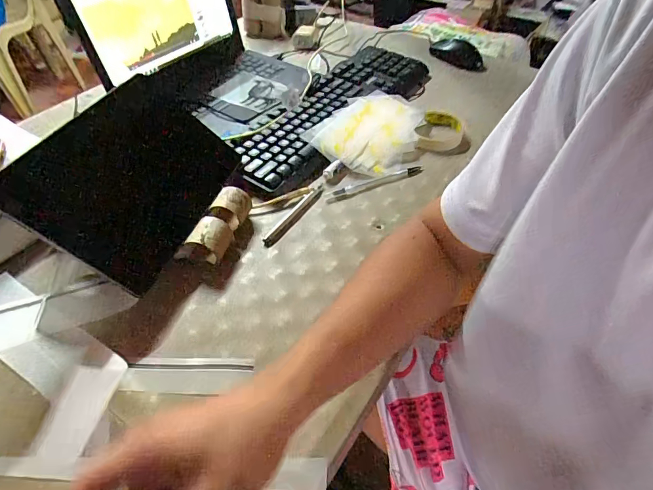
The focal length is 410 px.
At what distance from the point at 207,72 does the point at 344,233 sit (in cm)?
47.7

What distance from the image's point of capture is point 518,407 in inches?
12.97

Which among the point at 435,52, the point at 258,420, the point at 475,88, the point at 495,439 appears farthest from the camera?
the point at 435,52

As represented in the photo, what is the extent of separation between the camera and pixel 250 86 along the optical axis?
2.523 feet

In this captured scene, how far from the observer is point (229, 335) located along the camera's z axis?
41.2cm

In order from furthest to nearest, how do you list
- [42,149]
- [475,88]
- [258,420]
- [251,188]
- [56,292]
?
[475,88]
[251,188]
[56,292]
[42,149]
[258,420]

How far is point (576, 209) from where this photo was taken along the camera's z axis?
0.244 meters

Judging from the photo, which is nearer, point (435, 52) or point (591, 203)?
point (591, 203)

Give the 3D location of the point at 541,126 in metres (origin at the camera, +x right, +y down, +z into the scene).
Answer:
(0.141, -0.078, 0.266)

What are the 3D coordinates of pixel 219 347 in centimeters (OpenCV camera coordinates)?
(-10.6, 10.1, 40.1)

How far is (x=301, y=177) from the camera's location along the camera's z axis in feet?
1.883

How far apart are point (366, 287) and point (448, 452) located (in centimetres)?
30.0

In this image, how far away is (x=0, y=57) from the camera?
2.138 m

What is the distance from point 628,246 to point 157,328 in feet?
1.319

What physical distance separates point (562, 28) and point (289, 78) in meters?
2.101

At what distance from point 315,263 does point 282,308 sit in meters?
0.072

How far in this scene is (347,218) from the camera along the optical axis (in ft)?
1.754

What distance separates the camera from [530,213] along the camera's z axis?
0.264m

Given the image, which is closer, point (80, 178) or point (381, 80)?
point (80, 178)

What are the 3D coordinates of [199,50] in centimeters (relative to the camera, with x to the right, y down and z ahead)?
(-24.8, -38.1, 79.5)

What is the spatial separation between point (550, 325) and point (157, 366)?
13.30 inches

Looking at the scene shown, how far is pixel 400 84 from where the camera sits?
2.430 ft

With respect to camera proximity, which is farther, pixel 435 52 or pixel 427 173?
pixel 435 52
